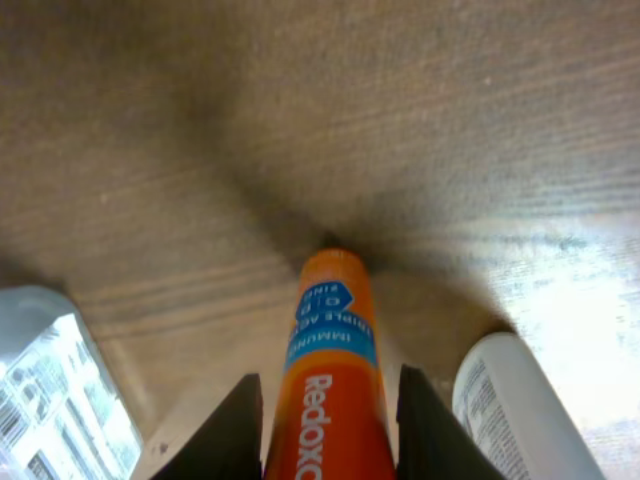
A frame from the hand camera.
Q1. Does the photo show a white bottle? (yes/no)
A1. yes

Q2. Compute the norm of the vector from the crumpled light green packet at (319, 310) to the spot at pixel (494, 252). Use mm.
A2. The camera can't see the crumpled light green packet from here.

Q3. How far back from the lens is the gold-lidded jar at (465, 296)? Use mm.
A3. I can't find the gold-lidded jar in this picture.

